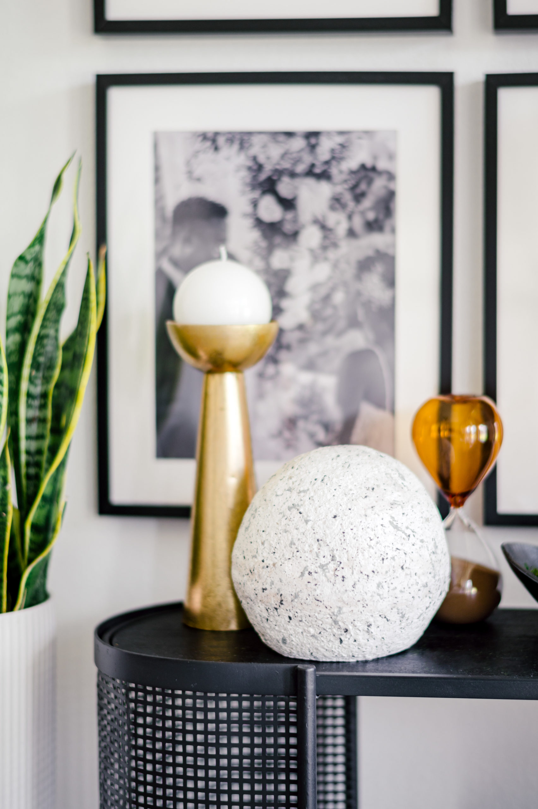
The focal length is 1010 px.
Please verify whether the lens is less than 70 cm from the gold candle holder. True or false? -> false
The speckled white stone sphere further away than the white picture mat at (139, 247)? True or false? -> false
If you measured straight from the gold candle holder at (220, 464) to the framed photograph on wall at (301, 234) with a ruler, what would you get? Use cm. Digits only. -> 28.1
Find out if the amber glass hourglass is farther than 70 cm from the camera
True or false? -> true
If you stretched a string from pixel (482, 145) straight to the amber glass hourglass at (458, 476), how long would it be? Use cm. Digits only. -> 36.4
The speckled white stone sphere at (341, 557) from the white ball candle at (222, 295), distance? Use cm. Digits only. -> 28.1
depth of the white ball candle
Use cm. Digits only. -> 96.3
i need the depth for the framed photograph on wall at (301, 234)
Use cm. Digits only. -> 109.5
